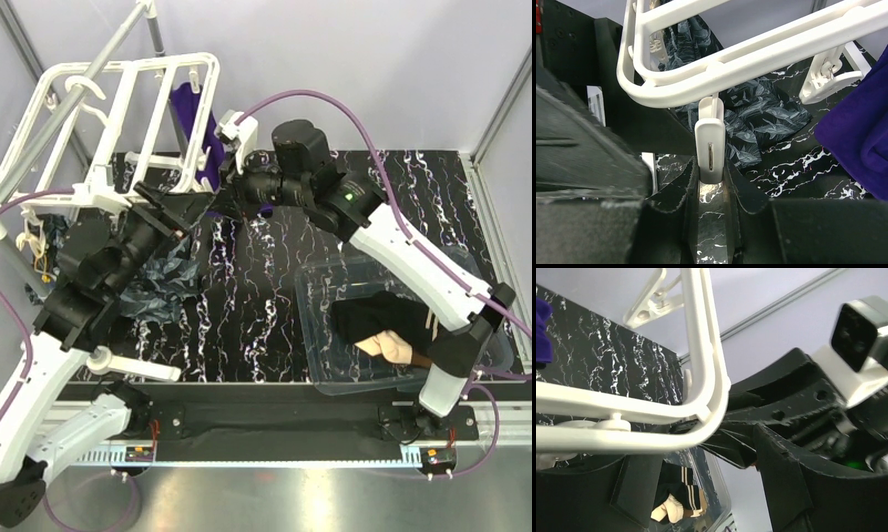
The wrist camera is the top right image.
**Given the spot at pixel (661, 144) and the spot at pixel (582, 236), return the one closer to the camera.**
the spot at pixel (582, 236)

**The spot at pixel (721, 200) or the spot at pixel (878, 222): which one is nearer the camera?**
the spot at pixel (878, 222)

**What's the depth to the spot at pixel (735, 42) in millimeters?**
681 millimetres

